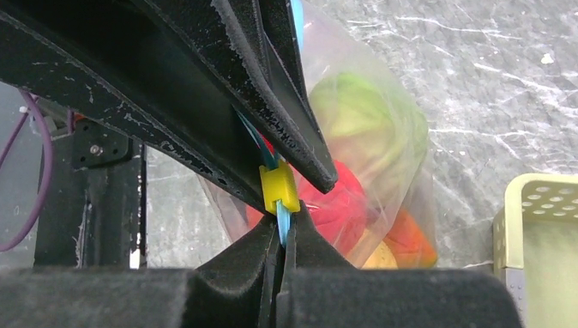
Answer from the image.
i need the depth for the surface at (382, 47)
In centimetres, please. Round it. roughly 41 cm
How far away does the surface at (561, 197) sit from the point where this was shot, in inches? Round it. roughly 10 in
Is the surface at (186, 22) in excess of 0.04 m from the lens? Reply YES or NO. YES
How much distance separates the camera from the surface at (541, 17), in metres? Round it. roughly 0.38 m
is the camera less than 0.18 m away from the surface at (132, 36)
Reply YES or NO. YES
